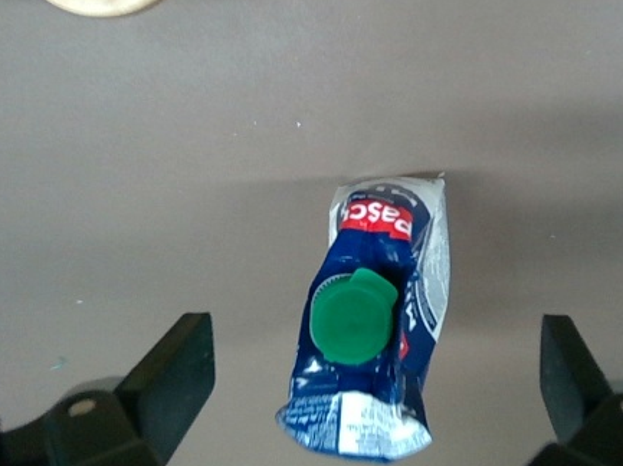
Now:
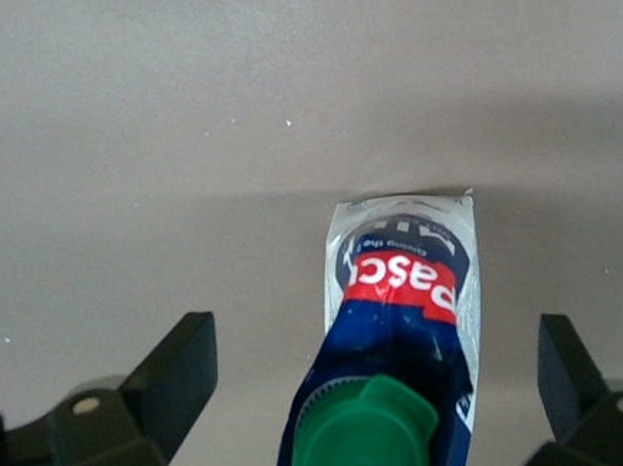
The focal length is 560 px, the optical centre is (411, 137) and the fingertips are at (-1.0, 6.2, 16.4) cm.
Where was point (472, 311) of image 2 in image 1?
[441, 262]
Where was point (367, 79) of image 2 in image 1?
[360, 88]
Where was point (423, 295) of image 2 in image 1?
[389, 228]
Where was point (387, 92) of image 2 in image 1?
[376, 98]
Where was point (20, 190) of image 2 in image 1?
[88, 182]
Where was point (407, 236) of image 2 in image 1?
[382, 193]
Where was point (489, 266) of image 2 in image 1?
[460, 234]
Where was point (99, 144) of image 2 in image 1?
[150, 145]
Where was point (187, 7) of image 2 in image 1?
[218, 36]
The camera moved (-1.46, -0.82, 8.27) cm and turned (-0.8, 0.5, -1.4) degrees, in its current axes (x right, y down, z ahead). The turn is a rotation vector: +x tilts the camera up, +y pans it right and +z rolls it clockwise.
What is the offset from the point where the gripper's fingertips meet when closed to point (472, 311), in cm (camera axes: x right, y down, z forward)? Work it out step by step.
Match in image 1: (441, 262)
Lens distortion: small
Corrected for the turn = (441, 262) rotated by (0.8, -0.5, 1.4) degrees = (433, 254)
Parallax in y = 254 − 311 = -57 px
Pixels from centre = 254 − 137 = 117 px
Depth = (focal length × move down − pixels from centre × move ahead) / parallax = (560 × (-0.82) − 117 × 8.27) / (-57) = (-459.2 − 967.59) / (-57) = -1426.79 / (-57) = 25.0 cm
Right of the camera = (x − centre x) × depth / focal length = (472 − 411) × 25.0 / 560 = 2.7 cm
Down from the camera = (y − centre y) × depth / focal length = (311 − 137) × 25.0 / 560 = 7.8 cm
Offset = (right, down, depth) − fingertips = (2.7, 7.8, 25.0) − (-1.0, 6.2, 16.4) = (3.7, 1.6, 8.6) cm
Between the fingers? no
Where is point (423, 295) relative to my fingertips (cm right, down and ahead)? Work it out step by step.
Match in image 1: (389, 228)
Lens distortion: small
Corrected for the turn = (389, 228) rotated by (0.8, -0.5, 1.4) degrees = (382, 219)
Parallax in y = 219 − 295 = -76 px
Pixels from centre = 219 − 137 = 82 px
Depth = (focal length × move down − pixels from centre × move ahead) / parallax = (560 × (-0.82) − 82 × 8.27) / (-76) = (-459.2 − 678.14) / (-76) = -1137.34 / (-76) = 15.0 cm
Right of the camera = (x − centre x) × depth / focal length = (423 − 411) × 15.0 / 560 = 0.3 cm
Down from the camera = (y − centre y) × depth / focal length = (295 − 137) × 15.0 / 560 = 4.2 cm
Offset = (right, down, depth) − fingertips = (0.3, 4.2, 15.0) − (-1.0, 6.2, 16.4) = (1.3, -2.0, -1.4) cm
Between the fingers? no
